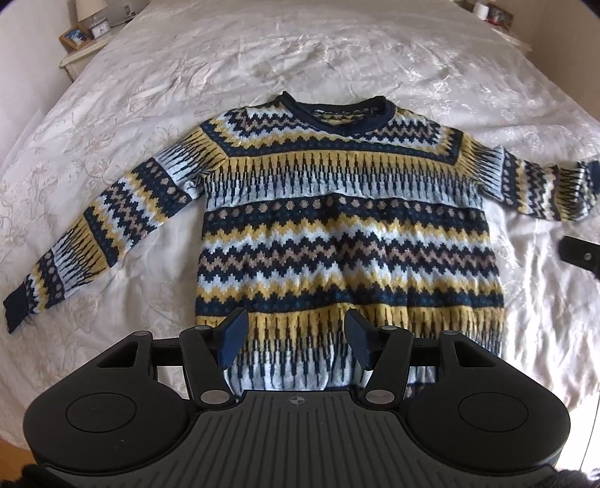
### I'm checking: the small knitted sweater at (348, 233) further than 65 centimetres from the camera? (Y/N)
N.

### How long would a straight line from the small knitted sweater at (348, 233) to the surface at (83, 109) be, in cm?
68.0

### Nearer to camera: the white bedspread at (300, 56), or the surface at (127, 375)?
surface at (127, 375)

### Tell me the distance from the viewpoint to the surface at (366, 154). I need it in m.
0.369

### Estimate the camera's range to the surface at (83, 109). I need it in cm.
46.0

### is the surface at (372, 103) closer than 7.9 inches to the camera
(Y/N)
N.

